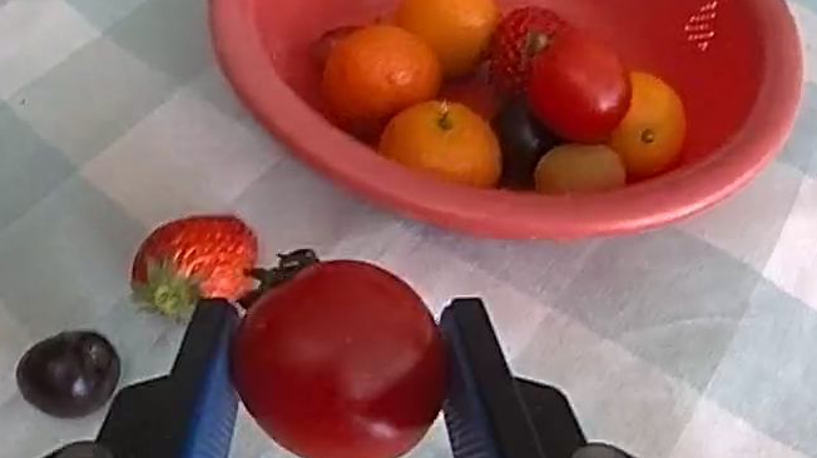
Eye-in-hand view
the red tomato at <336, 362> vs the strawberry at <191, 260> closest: the red tomato
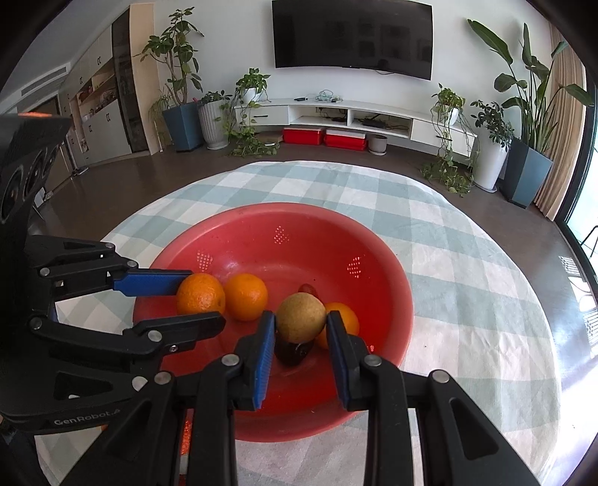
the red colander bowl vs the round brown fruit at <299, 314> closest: the round brown fruit
